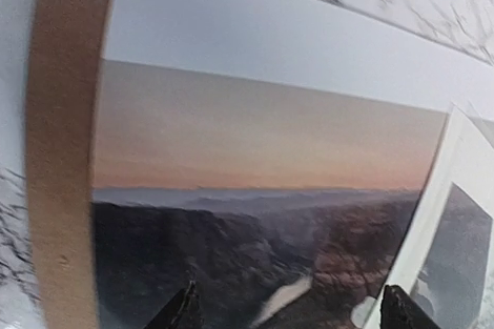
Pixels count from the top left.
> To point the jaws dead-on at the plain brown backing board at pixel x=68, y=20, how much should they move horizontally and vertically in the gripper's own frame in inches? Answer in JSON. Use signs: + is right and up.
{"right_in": -3.6, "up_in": 2.9}
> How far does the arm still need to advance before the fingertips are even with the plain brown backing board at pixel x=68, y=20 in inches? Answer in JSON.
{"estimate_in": 2.6}
